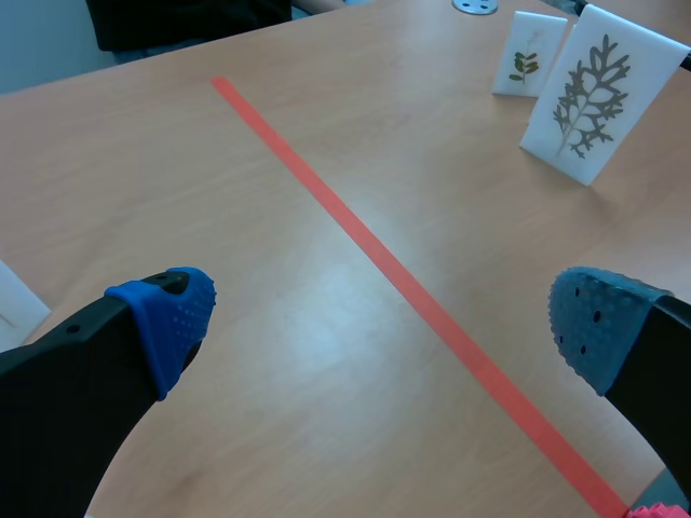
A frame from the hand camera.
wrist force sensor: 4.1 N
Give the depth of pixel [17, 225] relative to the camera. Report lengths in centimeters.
36.8 centimeters
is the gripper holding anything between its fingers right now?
No, there's nothing between the fingers.
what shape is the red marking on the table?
long straight strip
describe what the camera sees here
A gripper with blue textured fingertips is open over a light wood table with a red tape line across it and white cards with pressed-plant designs standing at the upper right.
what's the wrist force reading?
4.1 N
